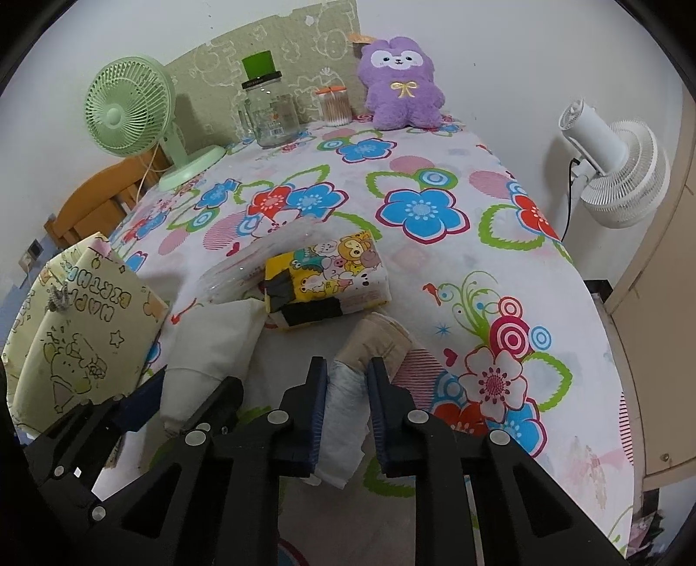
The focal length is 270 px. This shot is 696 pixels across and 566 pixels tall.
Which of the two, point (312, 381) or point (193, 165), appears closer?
point (312, 381)

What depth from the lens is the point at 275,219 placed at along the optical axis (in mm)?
256

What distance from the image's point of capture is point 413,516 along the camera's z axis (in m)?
0.092

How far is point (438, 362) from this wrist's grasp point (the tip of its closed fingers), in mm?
51

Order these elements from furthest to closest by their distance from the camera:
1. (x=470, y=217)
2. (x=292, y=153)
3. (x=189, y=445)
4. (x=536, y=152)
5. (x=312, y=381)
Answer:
(x=536, y=152) → (x=292, y=153) → (x=470, y=217) → (x=312, y=381) → (x=189, y=445)

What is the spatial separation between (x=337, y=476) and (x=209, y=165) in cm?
56.8

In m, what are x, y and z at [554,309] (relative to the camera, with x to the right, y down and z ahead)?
(0.141, 0.008, 0.141)

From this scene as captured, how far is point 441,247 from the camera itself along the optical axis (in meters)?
0.191

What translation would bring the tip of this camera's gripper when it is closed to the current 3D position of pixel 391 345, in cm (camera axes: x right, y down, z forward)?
(2.3, -1.3, 0.6)

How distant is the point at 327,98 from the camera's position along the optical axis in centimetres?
39.0

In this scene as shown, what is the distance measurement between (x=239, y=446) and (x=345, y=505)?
0.243 feet

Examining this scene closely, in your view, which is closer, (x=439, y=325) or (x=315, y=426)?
(x=315, y=426)

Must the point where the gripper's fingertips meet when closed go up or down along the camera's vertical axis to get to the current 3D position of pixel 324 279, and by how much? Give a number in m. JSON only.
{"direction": "up", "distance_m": 0.048}

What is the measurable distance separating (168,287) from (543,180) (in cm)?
83.8

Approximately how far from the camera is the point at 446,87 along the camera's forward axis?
0.407 meters

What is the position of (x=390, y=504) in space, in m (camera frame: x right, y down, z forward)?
(0.021, 0.097, 0.098)

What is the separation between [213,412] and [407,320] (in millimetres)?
119

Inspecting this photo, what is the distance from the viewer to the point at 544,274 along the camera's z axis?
15.9 cm

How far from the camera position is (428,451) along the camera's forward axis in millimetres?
61

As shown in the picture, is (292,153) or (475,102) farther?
(475,102)

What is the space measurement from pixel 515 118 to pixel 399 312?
0.619 m

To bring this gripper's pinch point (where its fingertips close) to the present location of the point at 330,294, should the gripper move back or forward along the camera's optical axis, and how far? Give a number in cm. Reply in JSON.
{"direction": "forward", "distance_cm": 2.1}

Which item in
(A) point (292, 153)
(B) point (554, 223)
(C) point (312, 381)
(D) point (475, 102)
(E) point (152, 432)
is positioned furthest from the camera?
(B) point (554, 223)

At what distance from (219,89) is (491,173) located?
59.2 cm

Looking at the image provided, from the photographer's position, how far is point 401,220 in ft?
0.719

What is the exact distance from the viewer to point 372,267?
0.154 meters

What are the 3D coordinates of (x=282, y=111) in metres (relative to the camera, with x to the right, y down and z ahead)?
(-0.109, -0.324, 0.373)
